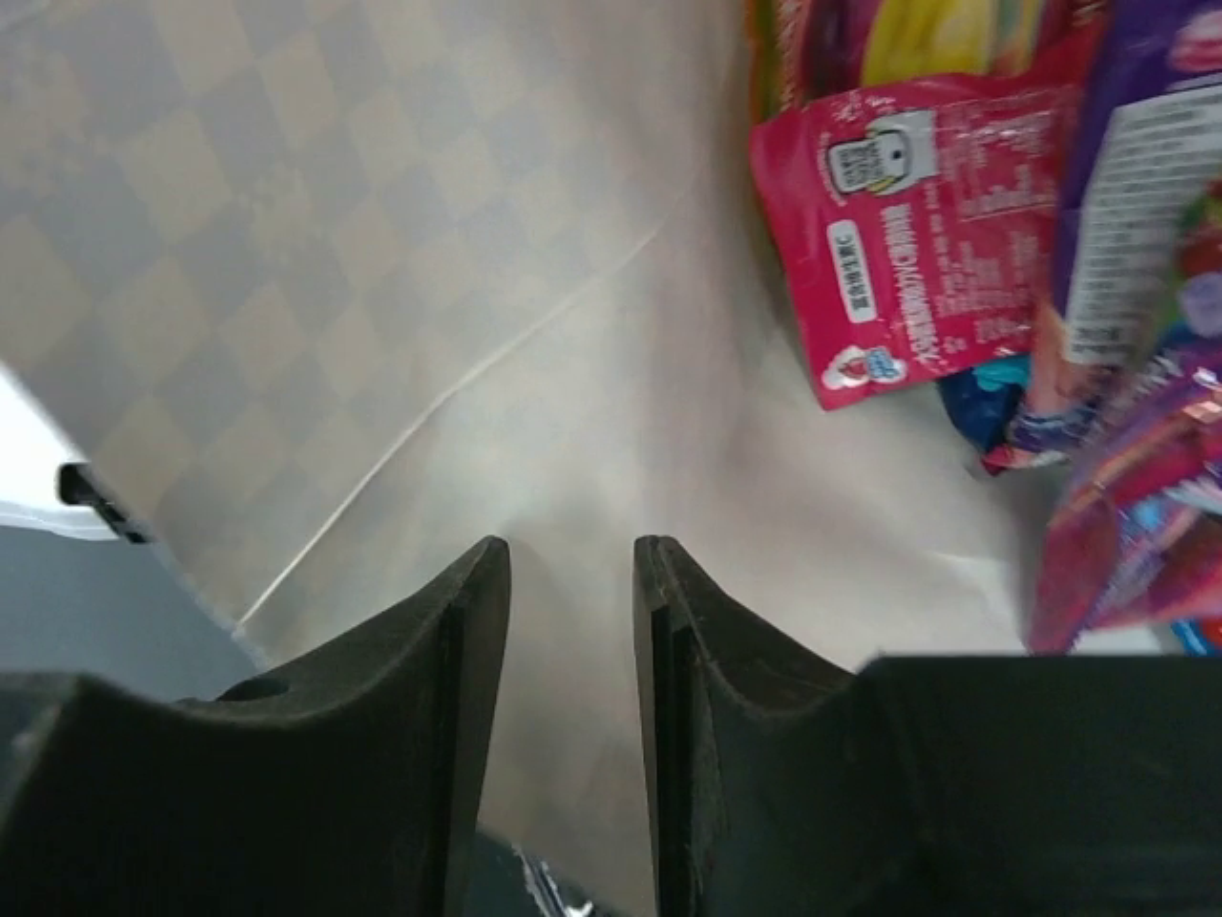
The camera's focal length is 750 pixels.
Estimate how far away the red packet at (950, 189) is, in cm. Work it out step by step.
True size ≈ 7.7 cm
Opposite edges: (918, 79), (999, 356)
Apparent size = √((999 - 918)² + (356 - 79)²) = 289 px
Distance = focal length · true size / apparent size = 750 · 7.7 / 289 = 20.0 cm
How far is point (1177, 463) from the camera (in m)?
0.167
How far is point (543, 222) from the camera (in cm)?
16.8
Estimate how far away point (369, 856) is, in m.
0.068
